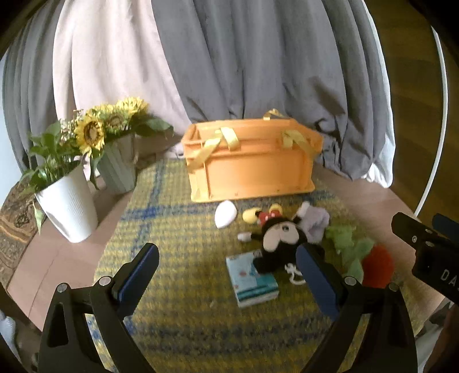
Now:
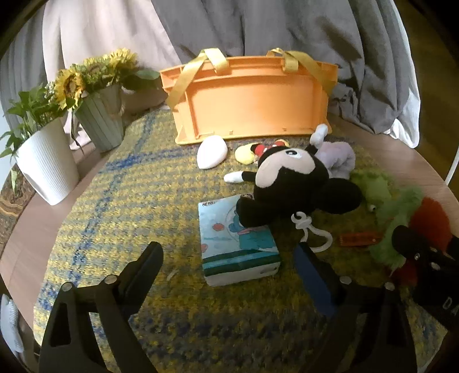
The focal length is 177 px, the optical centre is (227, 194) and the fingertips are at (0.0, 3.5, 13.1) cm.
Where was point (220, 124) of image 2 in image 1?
[228, 187]
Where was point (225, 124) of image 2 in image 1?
[233, 187]
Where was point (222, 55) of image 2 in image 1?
[235, 135]
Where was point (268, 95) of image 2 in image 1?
[267, 165]
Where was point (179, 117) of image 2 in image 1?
[195, 179]
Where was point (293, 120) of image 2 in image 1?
[285, 183]
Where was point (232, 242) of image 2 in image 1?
[252, 282]
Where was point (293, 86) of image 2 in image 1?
[287, 157]
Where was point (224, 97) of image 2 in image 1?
[234, 166]
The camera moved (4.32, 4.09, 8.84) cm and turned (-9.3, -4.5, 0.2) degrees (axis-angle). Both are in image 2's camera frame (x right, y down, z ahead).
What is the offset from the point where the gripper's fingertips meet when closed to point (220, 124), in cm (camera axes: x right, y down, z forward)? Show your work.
Match in image 1: (228, 187)
Lens distortion: too large to triangulate
Estimated depth ≈ 28.0 cm
Right of the camera ≈ -1.3 cm
Down from the camera ≈ -11.7 cm
From the fingertips = (right, down, depth) - fingertips = (-1.3, -11.7, 28.0) - (0.0, 3.5, 13.1) = (-1.3, -15.2, 14.9) cm
If I closed now, would that point be between the fingertips? no
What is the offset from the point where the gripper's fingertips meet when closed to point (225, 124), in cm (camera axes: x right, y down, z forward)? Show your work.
Match in image 1: (233, 187)
Lens distortion: too large to triangulate
Estimated depth ≈ 28.0 cm
Right of the camera ≈ -0.3 cm
Down from the camera ≈ -11.8 cm
From the fingertips = (right, down, depth) - fingertips = (-0.3, -11.8, 28.0) - (0.0, 3.5, 13.1) = (-0.3, -15.3, 14.9) cm
If I closed now, would that point be between the fingertips? no
